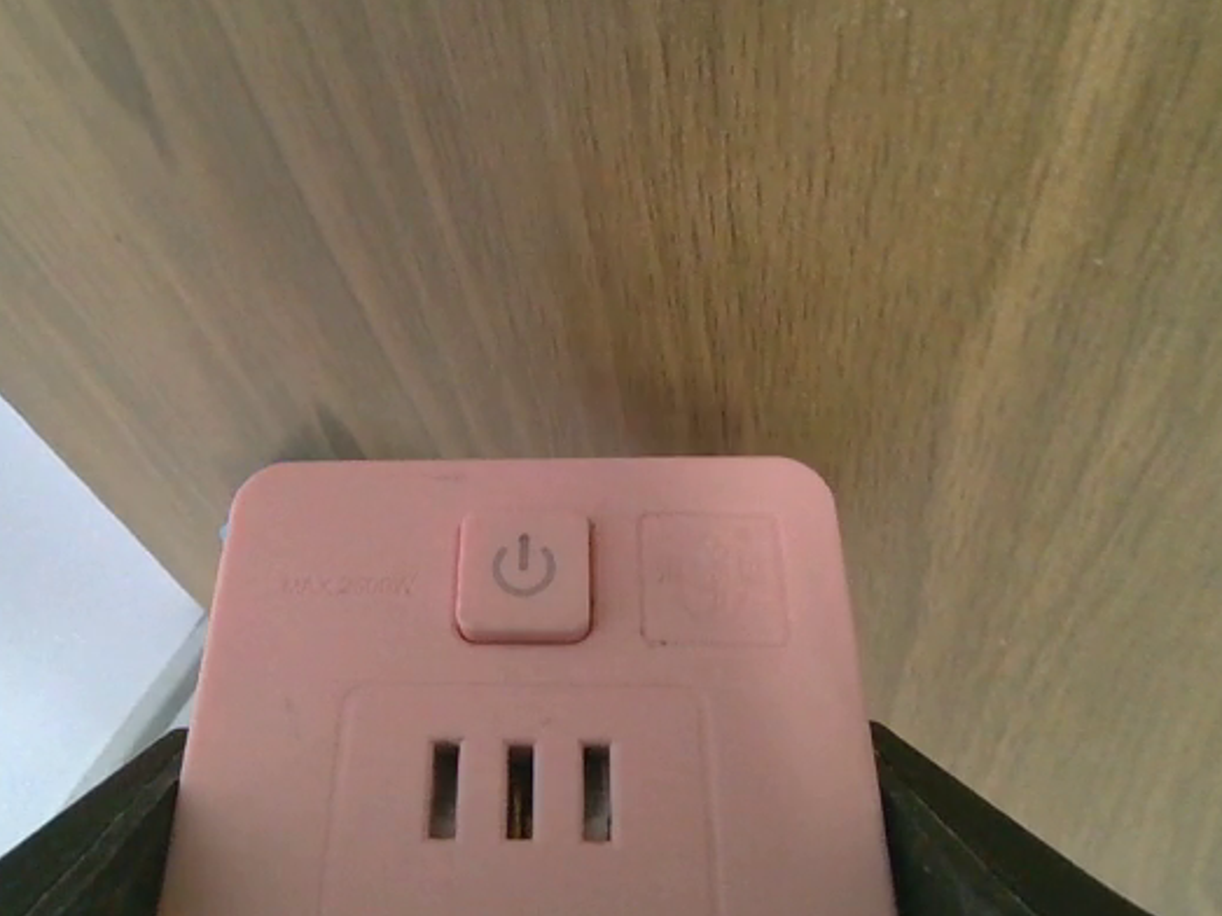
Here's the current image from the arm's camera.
Once the picture is rotated 180 degrees, which would have the smaller top-origin y pixel value, the socket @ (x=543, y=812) or the power button @ (x=522, y=561)?
Answer:
The socket
If the photo were flipped upside down, which of the power button @ (x=522, y=561) or the socket would end up nearer the top edge?
Answer:
The socket
